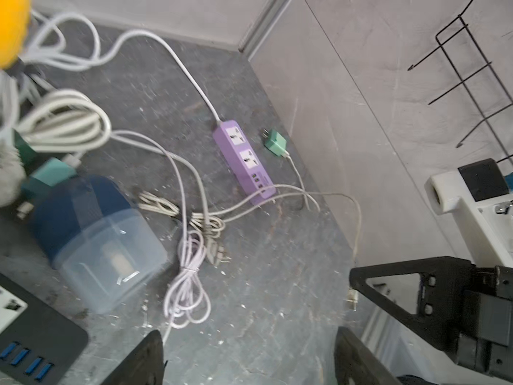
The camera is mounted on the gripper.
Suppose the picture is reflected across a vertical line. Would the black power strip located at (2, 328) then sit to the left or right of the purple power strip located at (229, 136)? right
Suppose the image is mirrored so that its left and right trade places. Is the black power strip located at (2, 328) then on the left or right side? right
